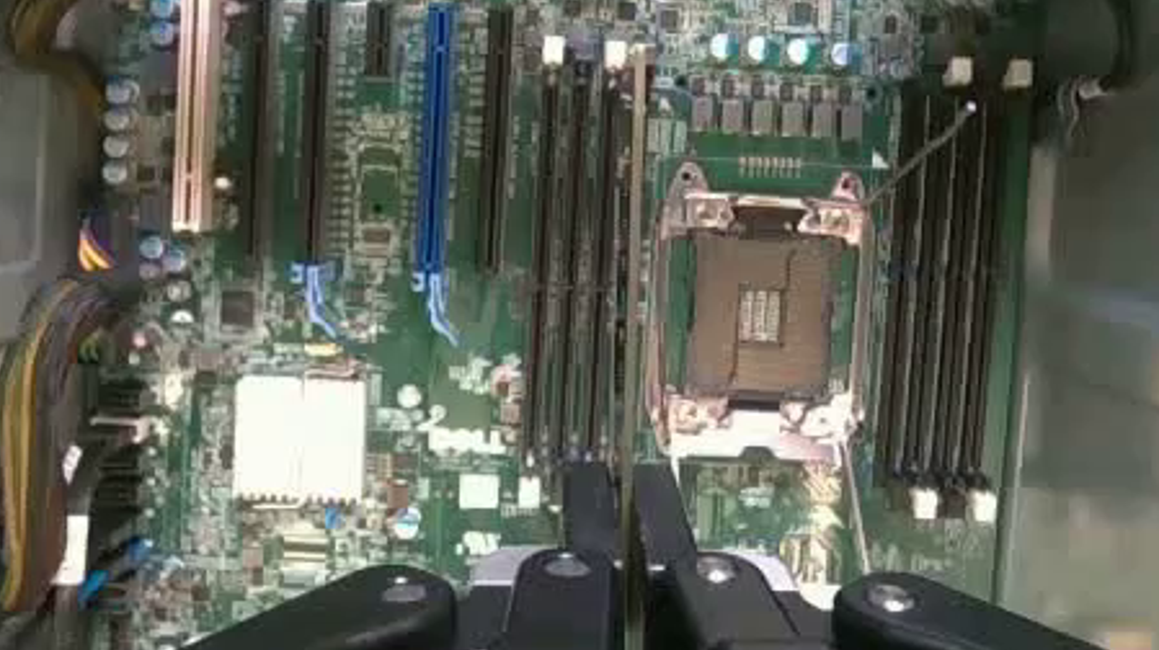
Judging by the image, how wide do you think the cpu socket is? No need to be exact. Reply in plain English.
Probably around 8 cm.
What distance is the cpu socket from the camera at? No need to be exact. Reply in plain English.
The depth is 35 cm.
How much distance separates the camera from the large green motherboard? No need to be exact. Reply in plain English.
It's 34 cm away.
